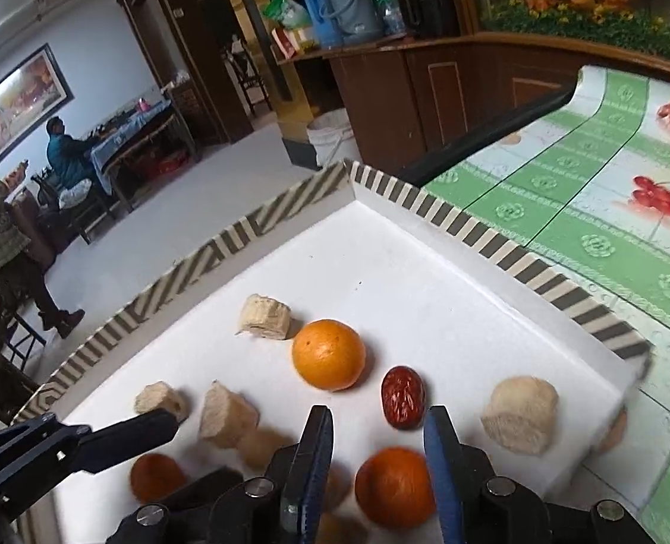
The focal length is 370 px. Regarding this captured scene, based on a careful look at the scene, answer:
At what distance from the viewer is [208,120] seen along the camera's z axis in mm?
3391

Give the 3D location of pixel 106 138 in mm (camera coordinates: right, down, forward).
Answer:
(-2236, -1376, 2922)

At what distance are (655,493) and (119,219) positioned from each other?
3.907 m

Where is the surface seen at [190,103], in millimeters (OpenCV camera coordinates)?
(-1501, -1769, 3300)

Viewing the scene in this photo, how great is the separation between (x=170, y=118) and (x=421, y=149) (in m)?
2.910

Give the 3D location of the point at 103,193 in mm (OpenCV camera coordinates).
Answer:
(-2324, -862, 3111)

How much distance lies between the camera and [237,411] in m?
0.161

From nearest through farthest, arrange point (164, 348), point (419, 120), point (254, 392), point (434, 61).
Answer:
point (254, 392), point (164, 348), point (434, 61), point (419, 120)

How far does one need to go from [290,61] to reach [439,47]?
0.811 m

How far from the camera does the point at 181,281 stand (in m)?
0.229

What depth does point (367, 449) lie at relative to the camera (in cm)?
14.5

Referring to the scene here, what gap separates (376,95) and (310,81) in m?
0.610

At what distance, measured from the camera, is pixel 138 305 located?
21.7cm

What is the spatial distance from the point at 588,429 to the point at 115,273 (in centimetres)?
278.7

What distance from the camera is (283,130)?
2.226 metres

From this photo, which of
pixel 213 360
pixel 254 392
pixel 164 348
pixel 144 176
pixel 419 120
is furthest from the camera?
pixel 144 176

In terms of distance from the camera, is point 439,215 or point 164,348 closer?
point 439,215

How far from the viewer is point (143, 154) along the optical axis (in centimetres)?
332.5

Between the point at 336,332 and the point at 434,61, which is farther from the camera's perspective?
the point at 434,61

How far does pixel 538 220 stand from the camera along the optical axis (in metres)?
0.225

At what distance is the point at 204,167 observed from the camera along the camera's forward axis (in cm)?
319.2

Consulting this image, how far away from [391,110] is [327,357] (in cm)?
139.2
